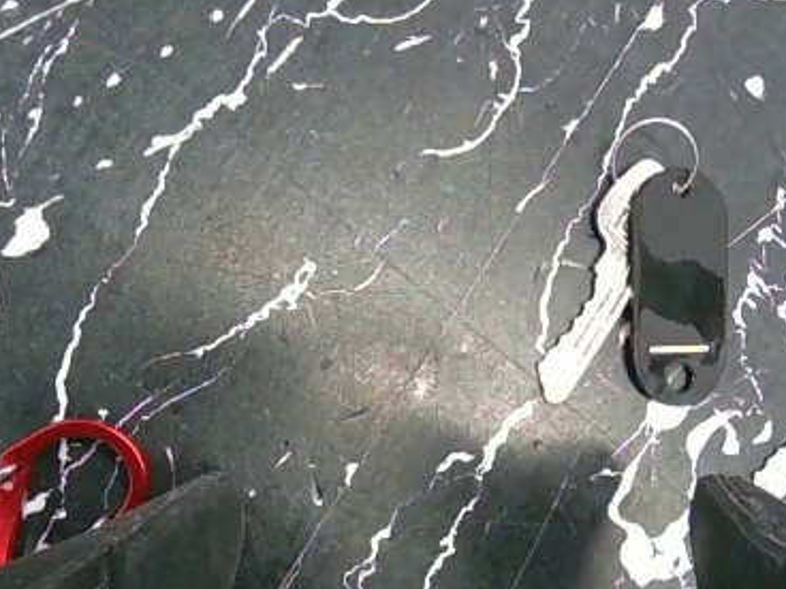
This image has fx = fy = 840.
Which way, left or right, should you tell someone standing behind the camera and facing the same way to turn so the bare metal key located at 562,365 is straight ahead?
A: left B: right
B
If the items were numbered upward starting from the bottom of the picture, which of the black-tagged key located at 676,225 or the bare metal key located at 562,365 gets the smaller number?
A: the bare metal key B: the black-tagged key
A
If the black-tagged key located at 676,225 were slid straight up to the top edge of the photo, would it still be in the right half?
A: no B: yes
B
